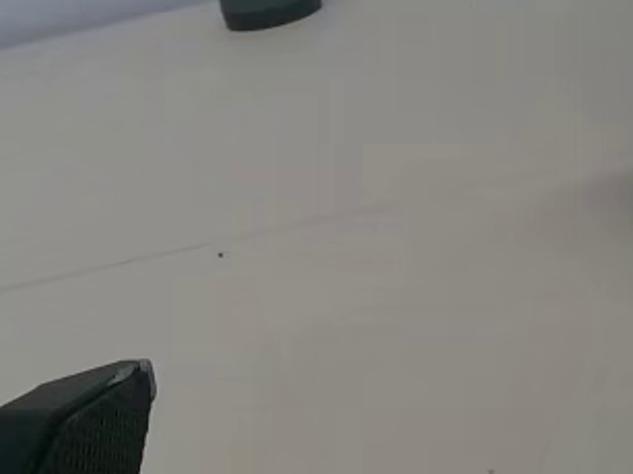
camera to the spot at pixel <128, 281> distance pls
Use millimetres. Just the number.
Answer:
271
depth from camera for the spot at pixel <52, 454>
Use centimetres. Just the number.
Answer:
7.1
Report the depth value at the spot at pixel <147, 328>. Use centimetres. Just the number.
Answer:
24.4
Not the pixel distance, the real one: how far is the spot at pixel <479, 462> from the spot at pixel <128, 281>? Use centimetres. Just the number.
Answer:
14.5
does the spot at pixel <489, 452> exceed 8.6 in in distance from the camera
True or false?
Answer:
false
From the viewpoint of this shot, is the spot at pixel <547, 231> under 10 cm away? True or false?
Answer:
false
